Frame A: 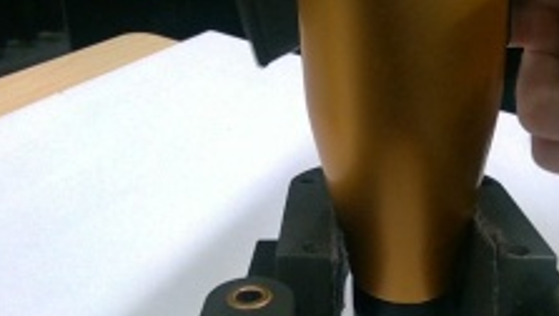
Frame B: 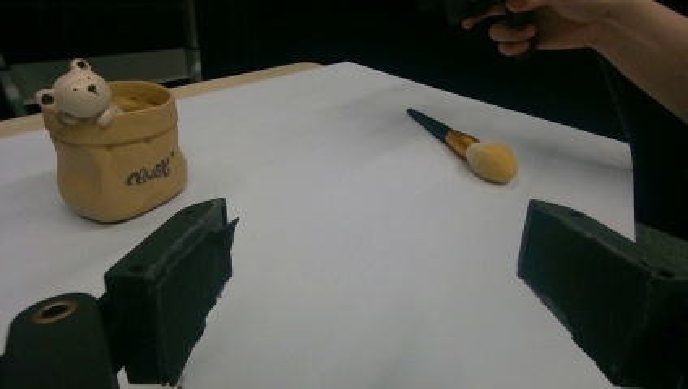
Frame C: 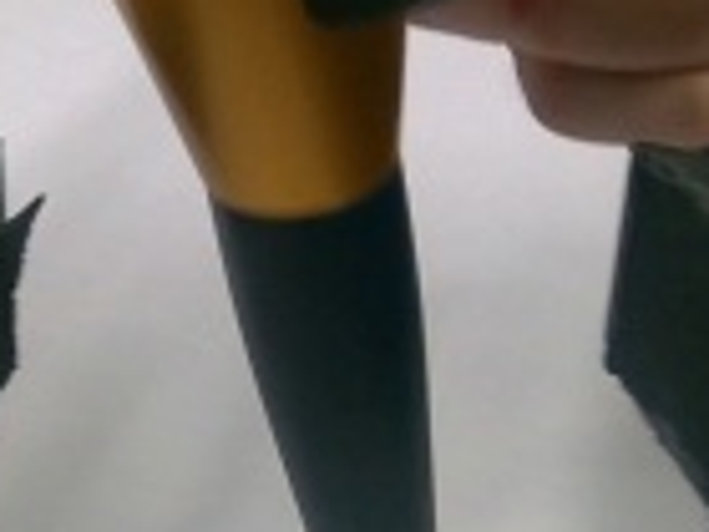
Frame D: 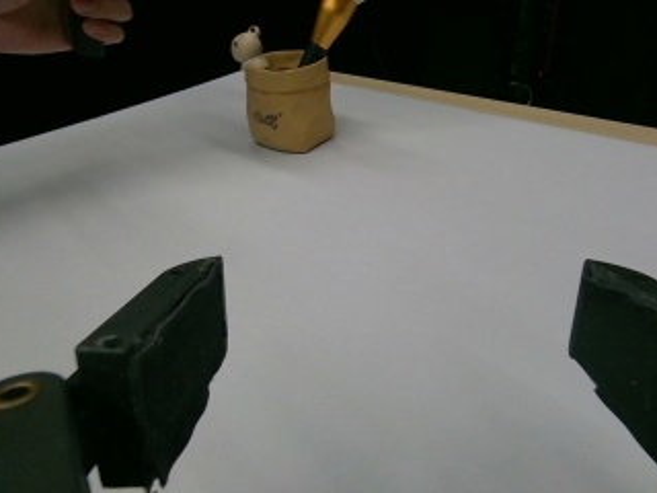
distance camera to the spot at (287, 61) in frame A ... 53.8 cm
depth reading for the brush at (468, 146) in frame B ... 39.2 cm
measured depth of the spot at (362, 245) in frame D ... 29.3 cm
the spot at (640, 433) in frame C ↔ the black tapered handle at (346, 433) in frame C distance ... 23.3 cm
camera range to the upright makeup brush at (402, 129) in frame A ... 6.8 cm
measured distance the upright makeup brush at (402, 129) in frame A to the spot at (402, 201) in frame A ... 1.3 cm
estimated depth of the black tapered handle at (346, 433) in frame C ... 8.5 cm
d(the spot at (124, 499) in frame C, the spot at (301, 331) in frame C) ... 19.4 cm
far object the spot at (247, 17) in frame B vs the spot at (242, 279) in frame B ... The spot at (247, 17) in frame B
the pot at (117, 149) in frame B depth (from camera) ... 22.5 cm
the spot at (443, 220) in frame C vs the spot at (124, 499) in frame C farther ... The spot at (443, 220) in frame C
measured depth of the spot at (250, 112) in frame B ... 44.3 cm
